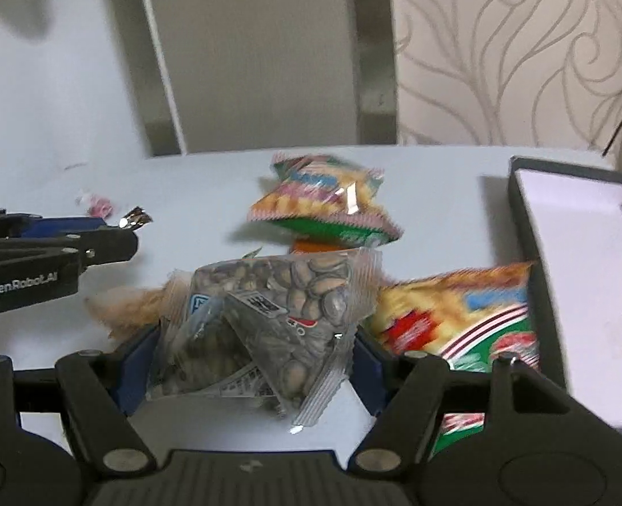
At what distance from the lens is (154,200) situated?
46.6cm

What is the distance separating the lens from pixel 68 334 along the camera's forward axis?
12.15 inches

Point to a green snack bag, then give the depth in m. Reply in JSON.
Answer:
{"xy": [323, 197], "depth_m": 0.322}

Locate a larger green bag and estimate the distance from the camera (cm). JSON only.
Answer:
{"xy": [465, 320], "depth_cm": 19.6}

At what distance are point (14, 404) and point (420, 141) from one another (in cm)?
65.8

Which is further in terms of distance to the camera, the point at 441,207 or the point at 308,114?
the point at 308,114

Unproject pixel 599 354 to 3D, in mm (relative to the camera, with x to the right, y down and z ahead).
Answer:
(213, 75, 254)

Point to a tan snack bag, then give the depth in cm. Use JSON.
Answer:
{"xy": [133, 304], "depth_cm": 26.4}

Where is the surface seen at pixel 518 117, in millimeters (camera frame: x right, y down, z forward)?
(332, -205, 591)

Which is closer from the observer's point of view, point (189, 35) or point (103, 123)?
point (189, 35)

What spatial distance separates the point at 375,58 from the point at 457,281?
1.308 feet

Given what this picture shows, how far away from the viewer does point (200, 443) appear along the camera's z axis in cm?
23.7

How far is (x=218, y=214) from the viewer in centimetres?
43.1

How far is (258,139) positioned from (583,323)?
0.500 m

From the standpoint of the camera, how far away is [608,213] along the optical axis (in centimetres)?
38.1

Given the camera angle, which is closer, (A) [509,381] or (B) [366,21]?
(A) [509,381]

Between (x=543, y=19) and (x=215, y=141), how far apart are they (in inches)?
21.20

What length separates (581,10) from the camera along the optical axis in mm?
460

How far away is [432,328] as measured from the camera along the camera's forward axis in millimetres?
197

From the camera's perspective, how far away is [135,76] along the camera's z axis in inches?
22.05
